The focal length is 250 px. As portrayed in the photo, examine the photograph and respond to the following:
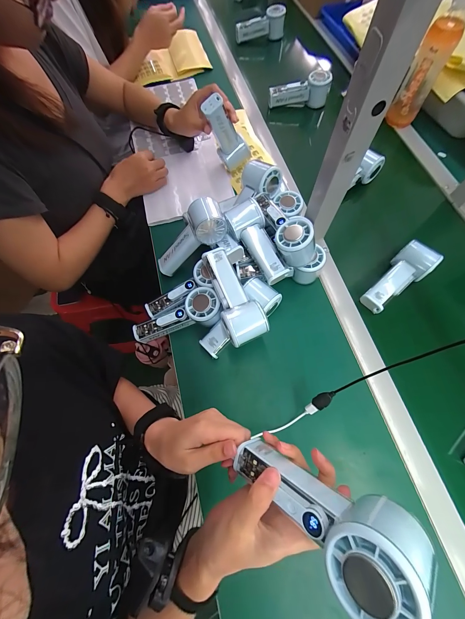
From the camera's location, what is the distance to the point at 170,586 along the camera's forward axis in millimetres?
234

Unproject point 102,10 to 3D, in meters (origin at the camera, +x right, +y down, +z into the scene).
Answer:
(-0.319, -0.732, 0.613)

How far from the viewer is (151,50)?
762mm

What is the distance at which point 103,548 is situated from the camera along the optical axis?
0.246 metres

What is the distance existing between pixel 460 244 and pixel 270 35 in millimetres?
873

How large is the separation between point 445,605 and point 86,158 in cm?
84.6

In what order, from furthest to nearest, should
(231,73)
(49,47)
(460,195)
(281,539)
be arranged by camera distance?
(231,73) > (460,195) > (49,47) > (281,539)

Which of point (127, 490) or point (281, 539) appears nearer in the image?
point (281, 539)

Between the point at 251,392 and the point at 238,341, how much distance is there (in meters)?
0.101

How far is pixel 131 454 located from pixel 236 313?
0.821ft

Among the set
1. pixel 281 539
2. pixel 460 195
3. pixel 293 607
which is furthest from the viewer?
pixel 460 195

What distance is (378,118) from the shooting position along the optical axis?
29.7 centimetres

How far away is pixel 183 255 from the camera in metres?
0.452

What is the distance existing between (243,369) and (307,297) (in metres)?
0.180

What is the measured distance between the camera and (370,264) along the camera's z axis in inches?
42.96

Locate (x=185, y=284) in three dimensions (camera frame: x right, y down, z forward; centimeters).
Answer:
(-8.1, -4.3, 43.1)

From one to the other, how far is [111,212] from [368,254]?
1008 mm

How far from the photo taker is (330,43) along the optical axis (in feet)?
3.307

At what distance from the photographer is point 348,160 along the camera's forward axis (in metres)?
0.341

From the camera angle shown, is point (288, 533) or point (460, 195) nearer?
point (288, 533)

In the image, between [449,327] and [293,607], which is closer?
[293,607]

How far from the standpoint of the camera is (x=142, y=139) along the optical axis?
2.094 feet

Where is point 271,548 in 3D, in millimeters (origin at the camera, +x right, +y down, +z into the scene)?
(31, 192, 201)
